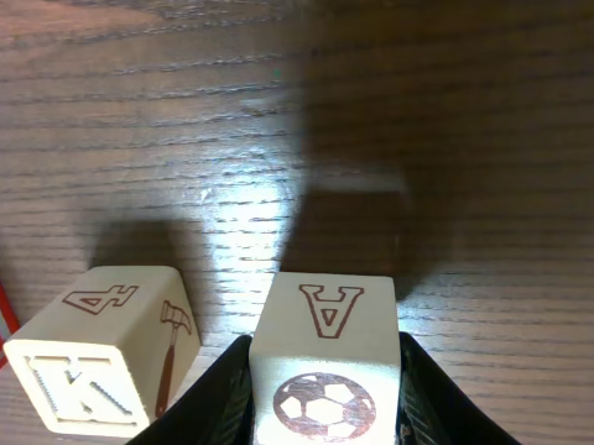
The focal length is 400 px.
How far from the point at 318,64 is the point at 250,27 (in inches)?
0.62

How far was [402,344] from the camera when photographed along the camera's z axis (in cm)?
8.5

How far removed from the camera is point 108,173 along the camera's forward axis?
10.3 centimetres

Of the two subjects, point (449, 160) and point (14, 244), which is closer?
point (449, 160)

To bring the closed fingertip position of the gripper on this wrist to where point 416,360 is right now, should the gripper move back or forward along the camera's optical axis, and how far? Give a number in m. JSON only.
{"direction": "back", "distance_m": 0.017}

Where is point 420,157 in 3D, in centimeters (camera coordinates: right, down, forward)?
(2.7, -1.4, 8.7)

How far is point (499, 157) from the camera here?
0.084 metres

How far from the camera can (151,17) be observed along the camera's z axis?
0.085 meters

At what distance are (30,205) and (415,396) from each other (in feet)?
0.355

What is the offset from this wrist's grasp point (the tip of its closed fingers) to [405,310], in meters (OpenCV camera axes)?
(0.024, -0.011, 0.011)

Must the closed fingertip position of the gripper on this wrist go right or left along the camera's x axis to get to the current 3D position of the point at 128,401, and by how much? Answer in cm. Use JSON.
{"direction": "left", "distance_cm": 4.4}

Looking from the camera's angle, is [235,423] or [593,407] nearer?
[235,423]

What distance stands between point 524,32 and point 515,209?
0.121 ft

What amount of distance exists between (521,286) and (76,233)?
11.8 centimetres

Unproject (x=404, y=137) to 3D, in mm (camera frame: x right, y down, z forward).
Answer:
(23, -18, 86)

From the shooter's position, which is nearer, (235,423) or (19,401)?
(235,423)

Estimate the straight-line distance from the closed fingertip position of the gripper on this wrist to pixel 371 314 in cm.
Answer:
1.9

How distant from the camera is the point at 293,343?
0.082m

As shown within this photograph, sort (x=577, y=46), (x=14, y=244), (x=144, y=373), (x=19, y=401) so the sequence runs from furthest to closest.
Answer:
1. (x=19, y=401)
2. (x=14, y=244)
3. (x=144, y=373)
4. (x=577, y=46)

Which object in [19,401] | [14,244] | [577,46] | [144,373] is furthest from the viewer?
[19,401]

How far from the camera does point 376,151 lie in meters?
0.089

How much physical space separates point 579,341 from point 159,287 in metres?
0.110

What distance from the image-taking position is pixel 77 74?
0.093m

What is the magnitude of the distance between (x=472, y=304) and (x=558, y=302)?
2.1 cm

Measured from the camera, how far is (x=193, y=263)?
111 millimetres

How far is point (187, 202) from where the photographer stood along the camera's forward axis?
0.103 meters

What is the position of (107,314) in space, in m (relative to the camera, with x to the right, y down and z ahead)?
(-0.044, 0.022, 0.096)
